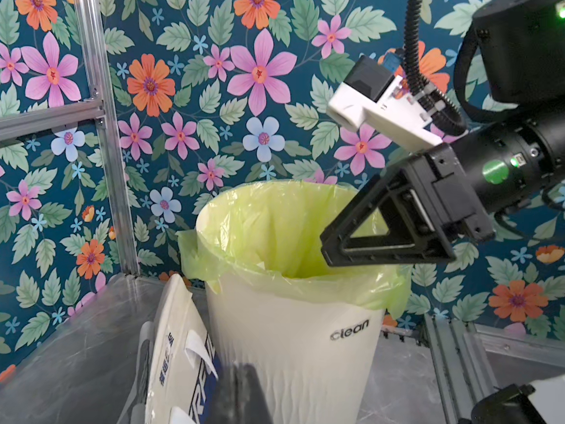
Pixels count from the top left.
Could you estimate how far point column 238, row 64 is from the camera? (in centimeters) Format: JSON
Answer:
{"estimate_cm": 61.1}
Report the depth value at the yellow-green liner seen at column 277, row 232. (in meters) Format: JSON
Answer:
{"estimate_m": 0.558}
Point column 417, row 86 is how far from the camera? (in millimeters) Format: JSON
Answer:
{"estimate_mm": 256}
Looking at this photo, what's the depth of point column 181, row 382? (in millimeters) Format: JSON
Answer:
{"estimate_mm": 307}
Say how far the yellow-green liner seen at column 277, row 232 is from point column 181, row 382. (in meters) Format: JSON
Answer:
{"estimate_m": 0.290}
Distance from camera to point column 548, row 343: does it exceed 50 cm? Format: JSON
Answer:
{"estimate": true}
